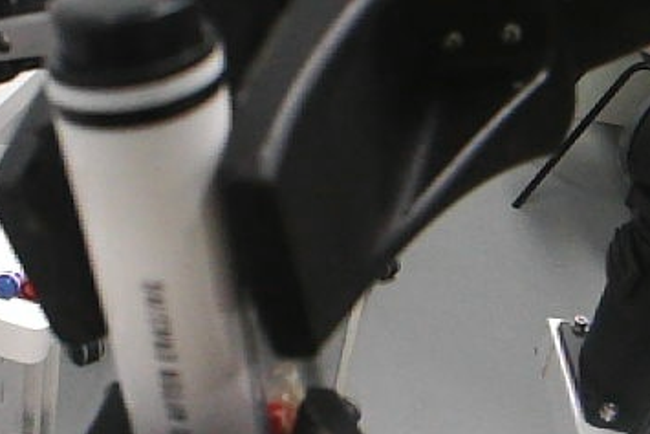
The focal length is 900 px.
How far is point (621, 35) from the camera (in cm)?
13.6
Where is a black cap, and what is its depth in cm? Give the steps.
Pixel: (132, 26)
Edges: (56, 30), (208, 26)
Apparent size = √((208 - 56)² + (30 - 26)²) = 152 px
Physical size ≈ 1.3 cm
Distance from the camera = focal length × physical size / apparent size = 900 × 1.3 / 152 = 7.7 cm
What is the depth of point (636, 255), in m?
0.41
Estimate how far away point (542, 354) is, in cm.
49.3
